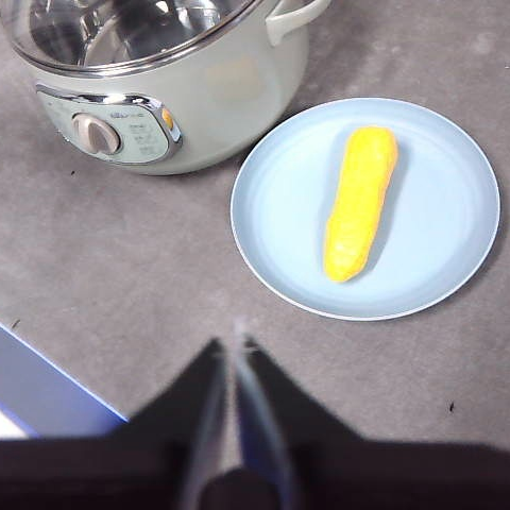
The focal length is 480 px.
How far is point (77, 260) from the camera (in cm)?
42.9
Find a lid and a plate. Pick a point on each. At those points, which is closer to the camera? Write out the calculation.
Lid: pixel (73, 37), depth: about 43.0 cm
Plate: pixel (440, 217), depth: about 36.9 cm
Compare the depths: 36.9 < 43.0
Closer: plate
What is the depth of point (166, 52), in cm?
32.0
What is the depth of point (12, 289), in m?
0.43
